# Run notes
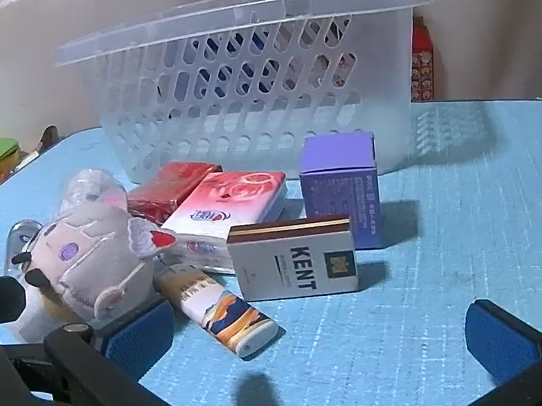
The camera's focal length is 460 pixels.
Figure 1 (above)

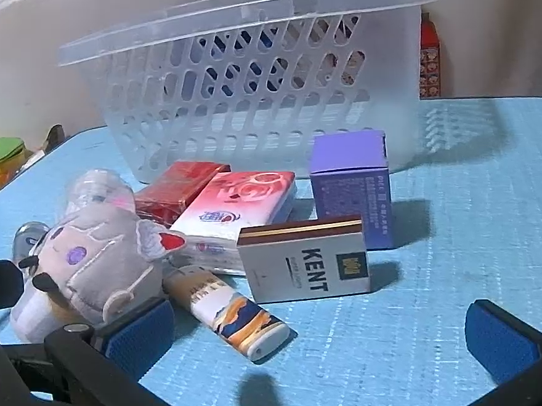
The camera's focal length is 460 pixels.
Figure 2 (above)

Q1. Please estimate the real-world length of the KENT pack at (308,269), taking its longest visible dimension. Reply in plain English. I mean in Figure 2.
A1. Measured end to end, the KENT pack at (308,269) is approximately 5.5 cm.

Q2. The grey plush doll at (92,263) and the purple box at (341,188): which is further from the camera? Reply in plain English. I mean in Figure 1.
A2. Of the grey plush doll at (92,263) and the purple box at (341,188), the one sitting further away is the purple box.

